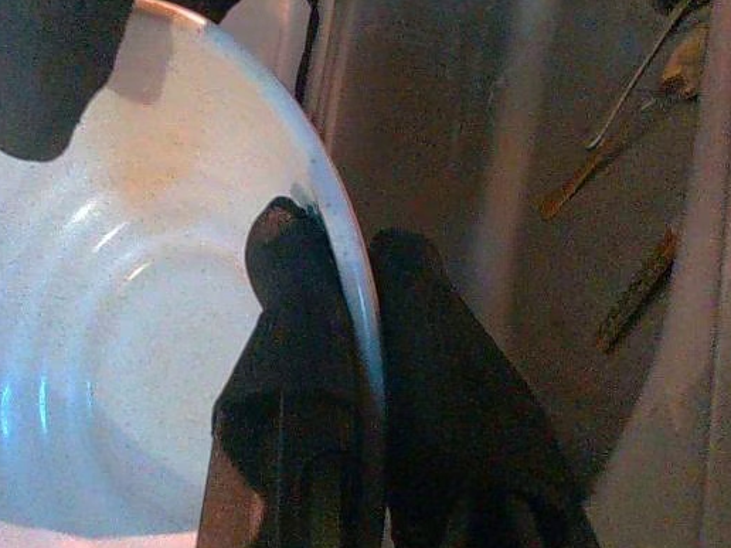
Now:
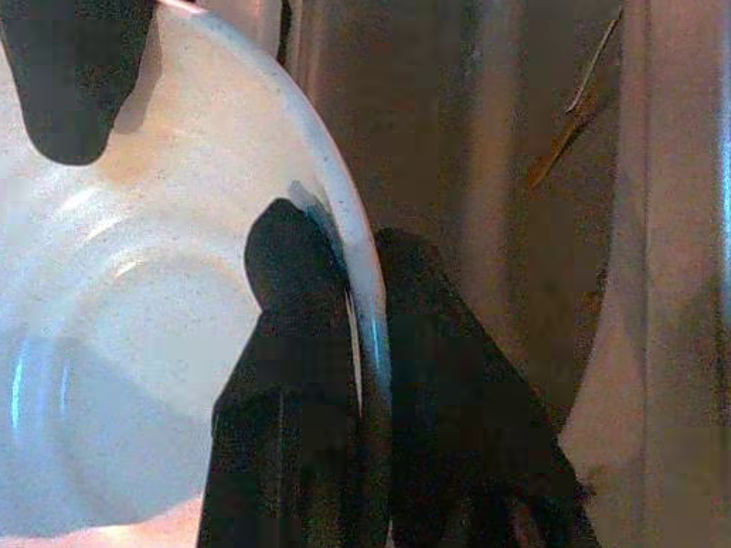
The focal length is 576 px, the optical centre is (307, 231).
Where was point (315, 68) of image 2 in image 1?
[339, 78]
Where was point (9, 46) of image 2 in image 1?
moved
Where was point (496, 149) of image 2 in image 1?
[512, 177]
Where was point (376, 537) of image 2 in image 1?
on the gripper
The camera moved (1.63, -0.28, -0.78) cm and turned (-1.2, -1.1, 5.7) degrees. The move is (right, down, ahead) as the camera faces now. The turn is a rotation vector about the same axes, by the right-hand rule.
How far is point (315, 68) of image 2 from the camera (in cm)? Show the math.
Same point in image 1: (339, 78)
Lens distortion: small
Without the rotation = (339, 78) rotated by (1.2, 1.1, -5.7) degrees = (334, 62)
Disparity in x = 334 - 315 = 19 px
Pixels from centre = 334 - 307 = 27 px
Depth = (focal length * move right - pixels from centre * move ahead) / disparity = (576 * 1.63 - 27 * (-0.78)) / 19 = (938.88 - (-21.06)) / 19 = 959.94 / 19 = 50.5 cm
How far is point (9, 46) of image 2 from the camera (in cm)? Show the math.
Same point in image 1: it moved, so can't triangulate
Depth ~ 11.7 cm
